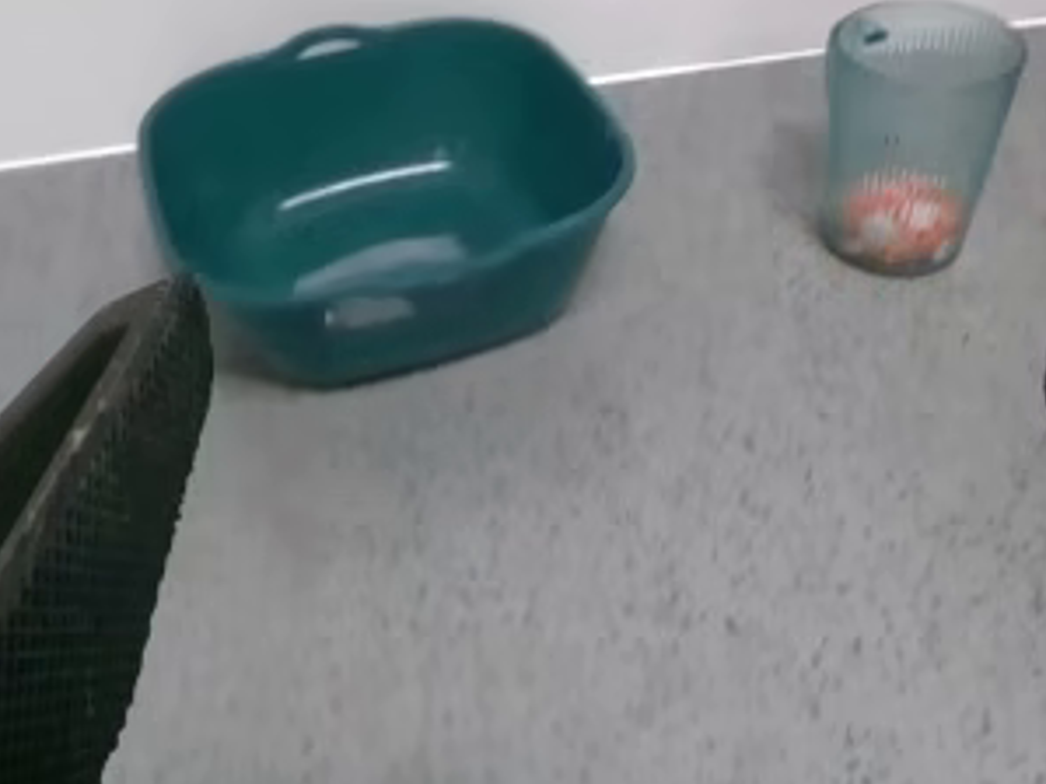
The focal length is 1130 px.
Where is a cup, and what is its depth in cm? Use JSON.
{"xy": [921, 85], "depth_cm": 47.7}
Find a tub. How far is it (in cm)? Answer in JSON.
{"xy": [383, 194], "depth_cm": 61.4}
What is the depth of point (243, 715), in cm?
39.4
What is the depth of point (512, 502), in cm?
46.0
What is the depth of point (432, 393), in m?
0.507
